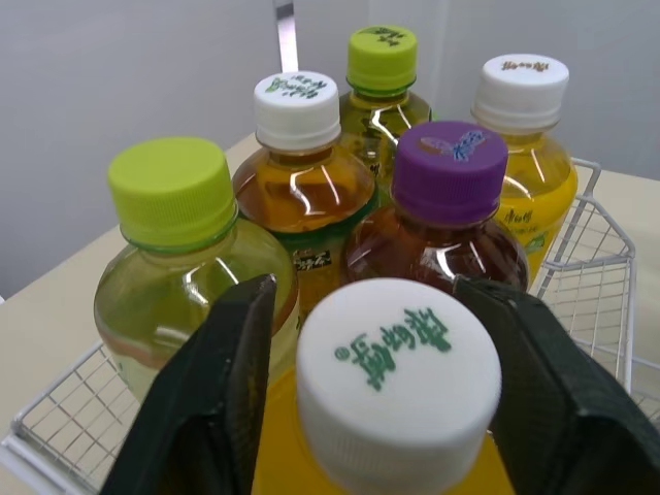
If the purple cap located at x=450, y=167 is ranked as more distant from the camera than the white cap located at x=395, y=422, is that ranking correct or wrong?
Correct.

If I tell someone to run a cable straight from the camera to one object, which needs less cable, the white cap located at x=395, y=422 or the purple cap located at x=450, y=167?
The white cap.

